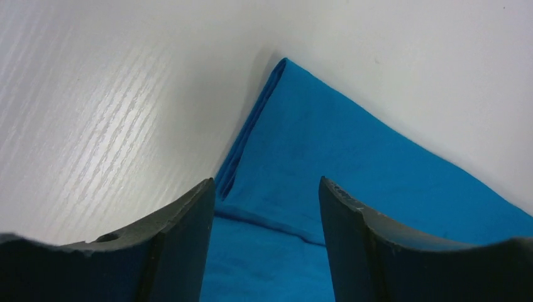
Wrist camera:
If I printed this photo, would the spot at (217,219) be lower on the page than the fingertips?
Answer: yes
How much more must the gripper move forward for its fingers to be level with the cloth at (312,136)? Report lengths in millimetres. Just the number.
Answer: 66
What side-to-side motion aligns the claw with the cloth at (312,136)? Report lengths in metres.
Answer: 0.035 right
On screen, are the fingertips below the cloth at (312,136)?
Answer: yes
